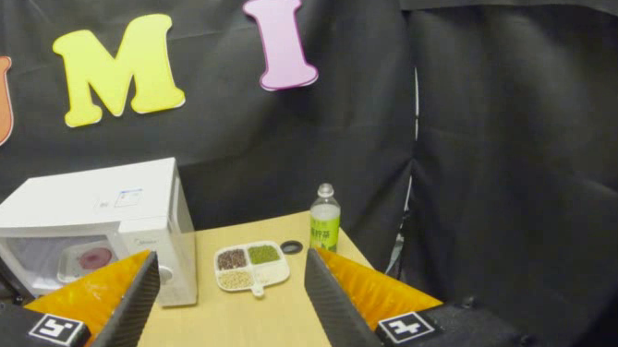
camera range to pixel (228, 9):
67.0 cm.
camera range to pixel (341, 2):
78.1 cm.
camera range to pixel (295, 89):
82.5 cm.
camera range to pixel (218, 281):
54.8 cm.
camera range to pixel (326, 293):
11.9 cm.
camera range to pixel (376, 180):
107.3 cm.
